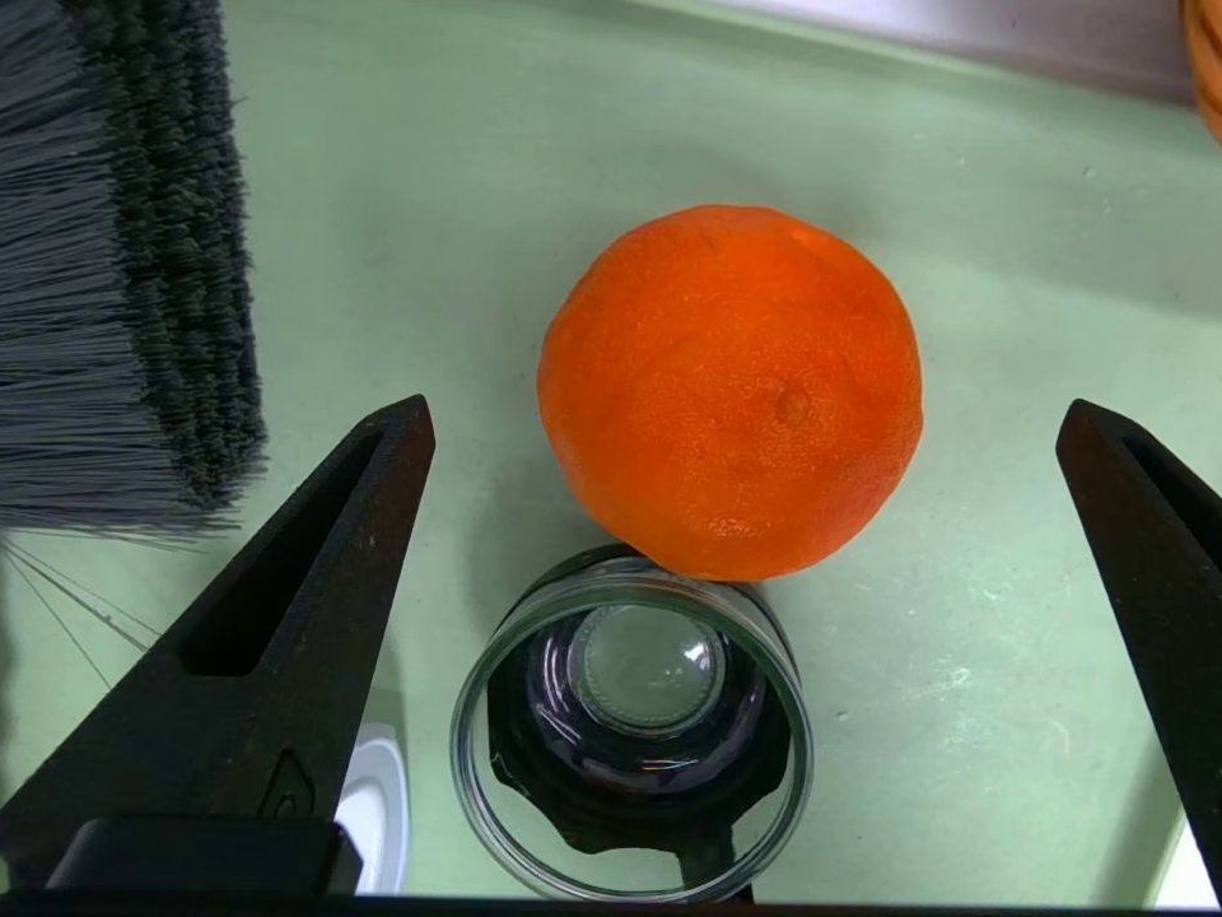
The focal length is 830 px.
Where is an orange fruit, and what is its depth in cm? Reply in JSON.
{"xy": [730, 354], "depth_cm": 13.3}
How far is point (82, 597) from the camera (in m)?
0.226
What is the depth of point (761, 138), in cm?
19.2
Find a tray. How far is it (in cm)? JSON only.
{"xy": [475, 131], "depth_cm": 19.5}
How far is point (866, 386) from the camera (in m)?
0.136
